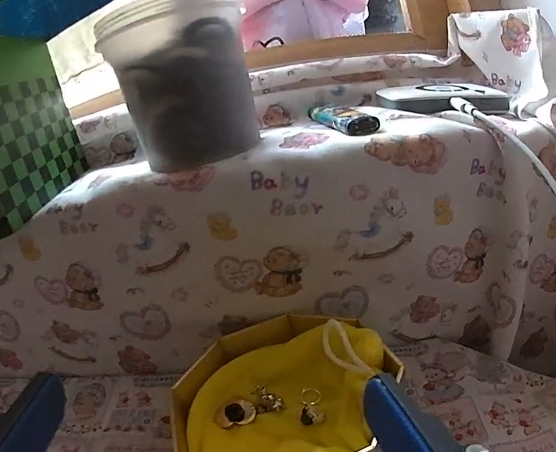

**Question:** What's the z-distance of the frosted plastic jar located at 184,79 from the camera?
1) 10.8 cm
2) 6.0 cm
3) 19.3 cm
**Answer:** 3) 19.3 cm

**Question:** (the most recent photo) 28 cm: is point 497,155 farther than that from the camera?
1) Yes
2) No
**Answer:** 2) No

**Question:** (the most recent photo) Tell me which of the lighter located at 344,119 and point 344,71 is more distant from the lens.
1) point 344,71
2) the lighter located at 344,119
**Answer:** 1) point 344,71

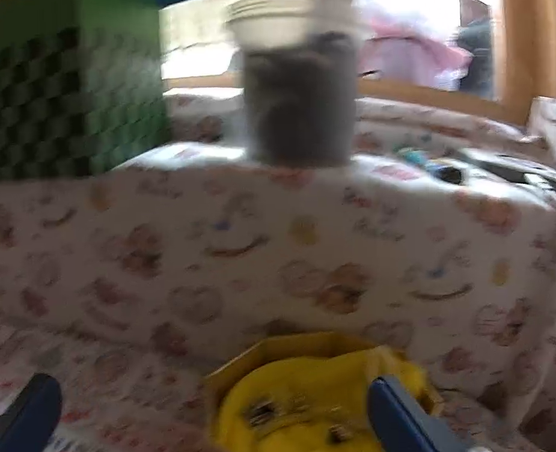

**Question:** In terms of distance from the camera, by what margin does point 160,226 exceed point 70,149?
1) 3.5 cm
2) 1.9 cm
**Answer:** 1) 3.5 cm

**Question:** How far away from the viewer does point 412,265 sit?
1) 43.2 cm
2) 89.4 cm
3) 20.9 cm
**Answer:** 3) 20.9 cm

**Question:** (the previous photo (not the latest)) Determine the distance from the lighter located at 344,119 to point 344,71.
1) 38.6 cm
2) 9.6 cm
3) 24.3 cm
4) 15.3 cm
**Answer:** 2) 9.6 cm

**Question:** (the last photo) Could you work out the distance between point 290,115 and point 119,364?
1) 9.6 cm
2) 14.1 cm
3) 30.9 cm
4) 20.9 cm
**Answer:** 4) 20.9 cm

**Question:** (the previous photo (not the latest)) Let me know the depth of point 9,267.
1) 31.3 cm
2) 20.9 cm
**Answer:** 2) 20.9 cm

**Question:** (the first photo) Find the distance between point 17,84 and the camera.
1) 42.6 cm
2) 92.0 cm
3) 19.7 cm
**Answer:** 3) 19.7 cm

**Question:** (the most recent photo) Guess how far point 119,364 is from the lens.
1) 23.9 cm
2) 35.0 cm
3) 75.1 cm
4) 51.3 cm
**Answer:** 1) 23.9 cm

